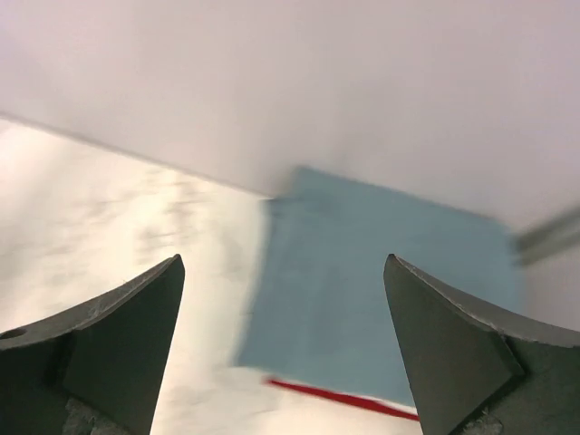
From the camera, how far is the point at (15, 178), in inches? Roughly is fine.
17in from the camera.

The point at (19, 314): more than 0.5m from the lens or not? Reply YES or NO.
NO.

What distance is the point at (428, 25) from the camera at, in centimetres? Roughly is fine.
Somewhere near 24cm.

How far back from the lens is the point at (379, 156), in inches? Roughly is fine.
Approximately 14in.

